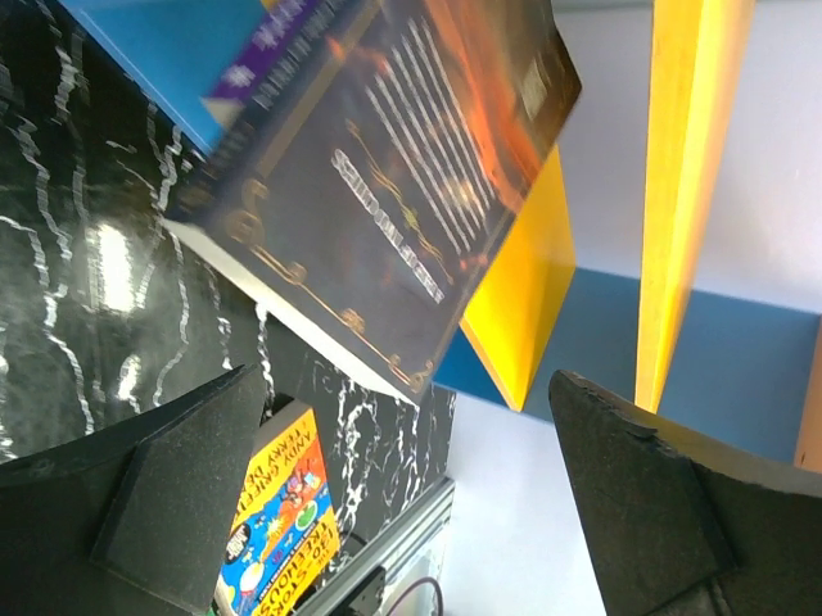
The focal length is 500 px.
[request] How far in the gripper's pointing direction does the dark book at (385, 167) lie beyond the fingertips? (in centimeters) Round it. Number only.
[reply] 7
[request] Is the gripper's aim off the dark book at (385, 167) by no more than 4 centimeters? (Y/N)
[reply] Y
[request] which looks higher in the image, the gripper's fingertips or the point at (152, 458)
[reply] the gripper's fingertips
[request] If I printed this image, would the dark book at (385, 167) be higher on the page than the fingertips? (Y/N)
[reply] Y
